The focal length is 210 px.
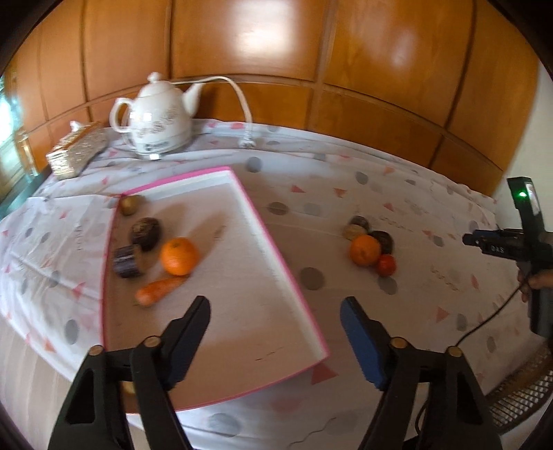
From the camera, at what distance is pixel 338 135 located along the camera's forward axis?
19.23 inches

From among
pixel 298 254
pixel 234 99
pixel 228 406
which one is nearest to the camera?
pixel 228 406

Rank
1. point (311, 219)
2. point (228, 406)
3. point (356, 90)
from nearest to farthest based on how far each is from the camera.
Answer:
point (228, 406), point (311, 219), point (356, 90)

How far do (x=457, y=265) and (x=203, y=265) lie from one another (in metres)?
0.421

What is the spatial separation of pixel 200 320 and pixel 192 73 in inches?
22.84

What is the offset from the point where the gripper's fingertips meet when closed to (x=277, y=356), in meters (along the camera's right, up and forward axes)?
(0.003, -0.068, 0.041)

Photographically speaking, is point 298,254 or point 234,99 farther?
point 234,99

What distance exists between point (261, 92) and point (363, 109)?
0.845 feet

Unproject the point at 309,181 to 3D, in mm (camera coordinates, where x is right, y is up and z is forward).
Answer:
(62, 110, 375)

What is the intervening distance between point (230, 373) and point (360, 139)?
57.2 centimetres

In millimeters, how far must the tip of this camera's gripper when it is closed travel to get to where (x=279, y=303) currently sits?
82

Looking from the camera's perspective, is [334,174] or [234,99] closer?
[334,174]

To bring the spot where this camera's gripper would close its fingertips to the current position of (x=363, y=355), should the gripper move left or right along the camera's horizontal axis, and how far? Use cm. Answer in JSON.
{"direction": "right", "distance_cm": 3.7}

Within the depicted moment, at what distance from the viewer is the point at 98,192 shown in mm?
303

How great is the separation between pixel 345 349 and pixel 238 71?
575 millimetres

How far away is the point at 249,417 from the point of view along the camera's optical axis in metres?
0.135

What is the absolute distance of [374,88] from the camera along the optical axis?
37.6cm

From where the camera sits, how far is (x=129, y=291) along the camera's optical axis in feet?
0.632

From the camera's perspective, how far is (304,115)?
46.5cm

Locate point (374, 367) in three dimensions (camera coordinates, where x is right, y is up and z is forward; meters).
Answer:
(0.037, -0.047, 0.063)

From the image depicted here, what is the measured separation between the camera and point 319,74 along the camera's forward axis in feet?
1.248

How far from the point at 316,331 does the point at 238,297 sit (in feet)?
0.281

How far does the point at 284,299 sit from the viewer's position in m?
0.210

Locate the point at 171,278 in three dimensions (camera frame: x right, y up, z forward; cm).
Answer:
(-11.3, -4.0, 21.3)

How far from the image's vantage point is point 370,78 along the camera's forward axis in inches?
14.12

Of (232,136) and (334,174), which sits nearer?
(334,174)

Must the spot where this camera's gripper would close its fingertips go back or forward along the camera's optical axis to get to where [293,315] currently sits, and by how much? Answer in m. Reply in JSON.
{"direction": "forward", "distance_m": 0.069}
